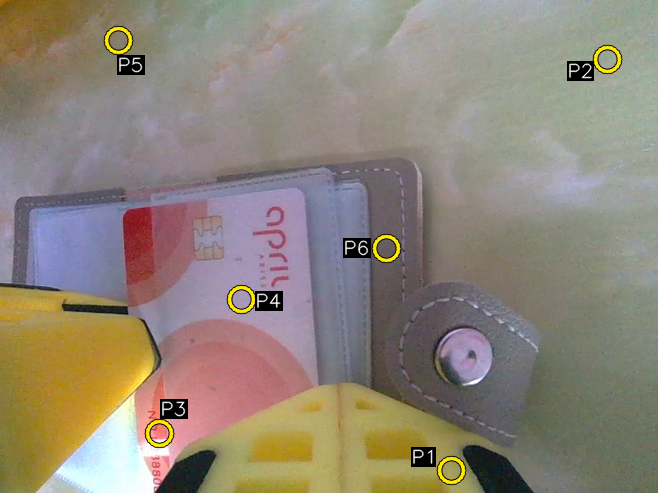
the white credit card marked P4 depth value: 3.9 in.
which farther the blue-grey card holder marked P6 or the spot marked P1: The blue-grey card holder marked P6.
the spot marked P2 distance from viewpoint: 3.1 in.
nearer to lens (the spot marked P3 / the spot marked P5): The spot marked P3.
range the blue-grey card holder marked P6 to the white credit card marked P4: 1.5 in.
